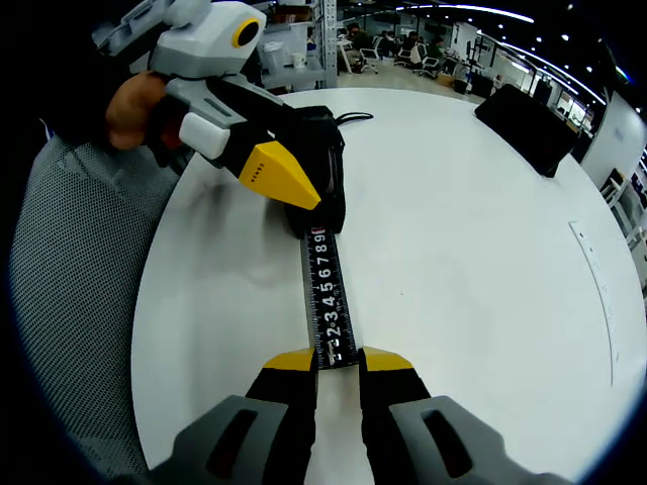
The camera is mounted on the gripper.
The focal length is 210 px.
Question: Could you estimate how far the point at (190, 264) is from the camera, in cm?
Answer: It's about 16.2 centimeters away.

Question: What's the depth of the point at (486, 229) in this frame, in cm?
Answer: I'd estimate 17.2 centimeters.

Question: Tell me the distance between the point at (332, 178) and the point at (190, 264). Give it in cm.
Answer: roughly 14.3 centimeters

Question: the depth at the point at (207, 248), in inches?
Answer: Estimated at 6.7 inches.

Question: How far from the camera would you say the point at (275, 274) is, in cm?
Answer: Close to 15.6 centimeters.

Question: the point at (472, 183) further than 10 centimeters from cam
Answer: Yes

